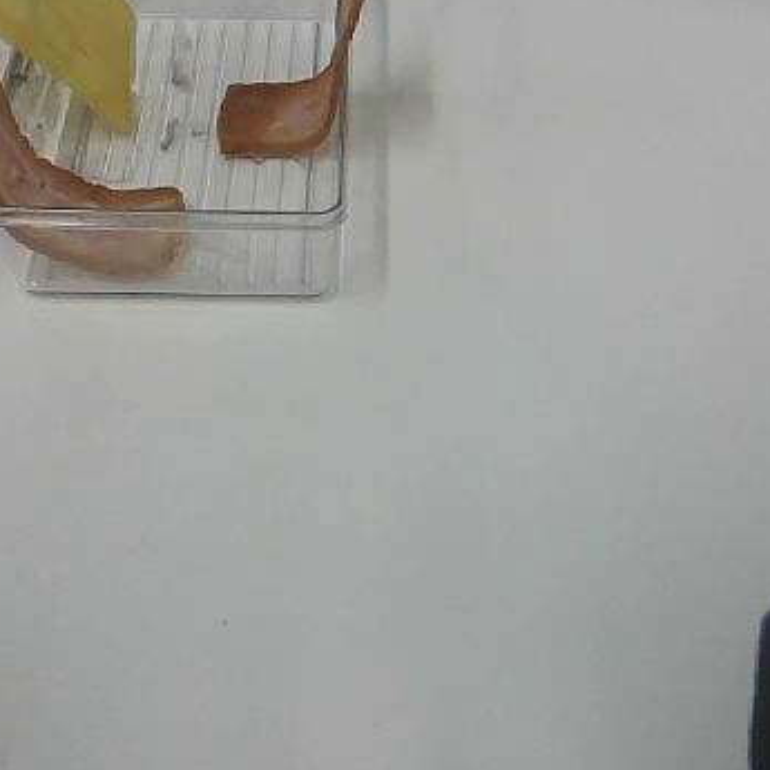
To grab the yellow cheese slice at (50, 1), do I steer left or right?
Left.
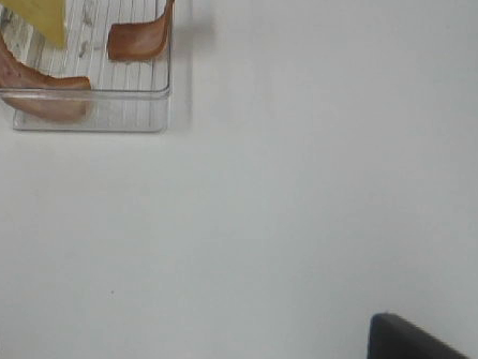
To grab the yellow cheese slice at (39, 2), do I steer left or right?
Left.
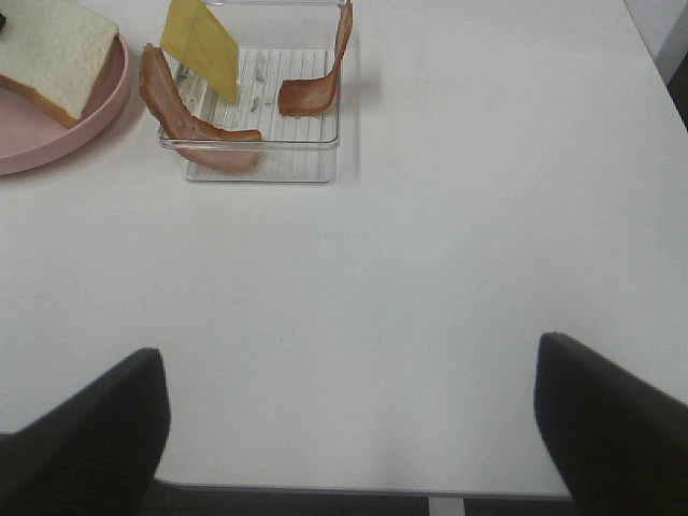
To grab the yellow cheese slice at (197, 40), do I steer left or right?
Left.
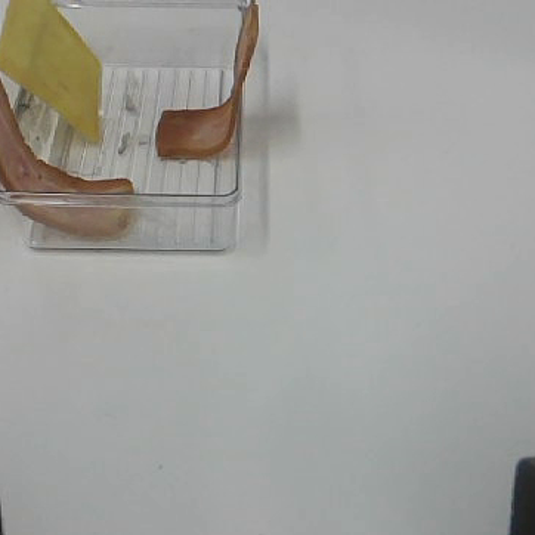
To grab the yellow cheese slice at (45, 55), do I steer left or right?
Left.
